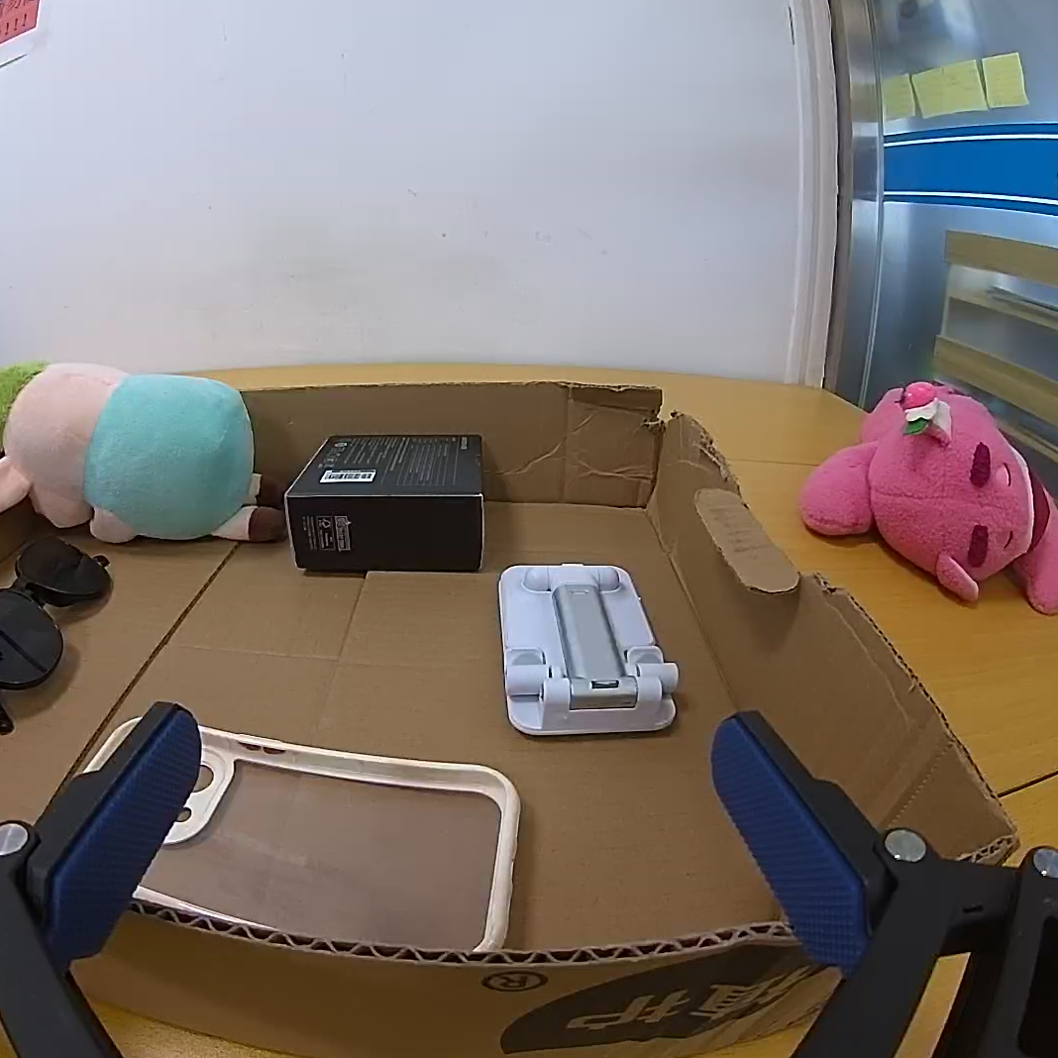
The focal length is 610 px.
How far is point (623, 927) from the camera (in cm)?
14.2
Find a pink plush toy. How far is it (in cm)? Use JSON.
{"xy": [930, 476], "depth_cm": 29.0}
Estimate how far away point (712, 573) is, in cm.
26.6
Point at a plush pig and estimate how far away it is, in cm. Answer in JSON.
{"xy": [115, 450], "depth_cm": 29.8}
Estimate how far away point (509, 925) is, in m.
0.14
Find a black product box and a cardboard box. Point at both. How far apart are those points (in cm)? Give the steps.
Black product box: pixel (374, 499), depth: about 29.9 cm
Cardboard box: pixel (677, 915), depth: about 14.4 cm
Gap across the image: about 16.6 cm
Depth gap = 29.9 - 14.4 = 15.5 cm
Straight-line distance = sqrt(gap across the image^2 + depth gap^2) = sqrt(16.6^2 + 15.5^2) = 22.7 cm
